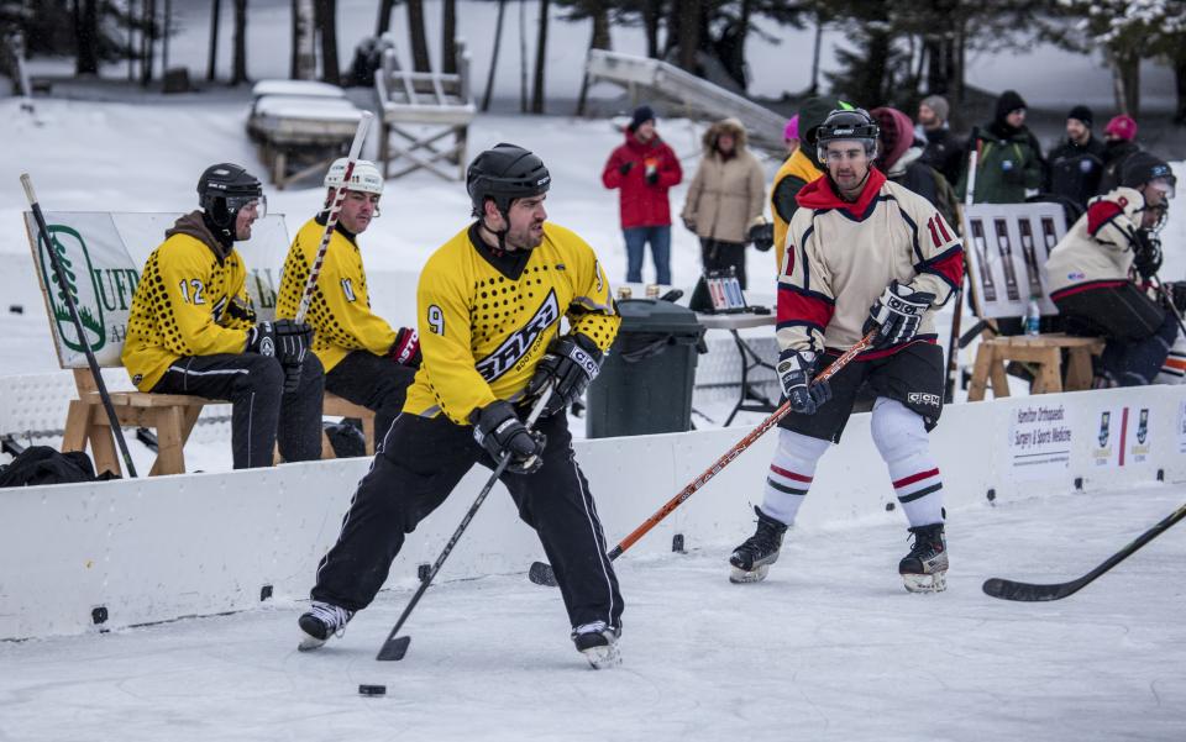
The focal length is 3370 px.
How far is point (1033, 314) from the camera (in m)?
18.14
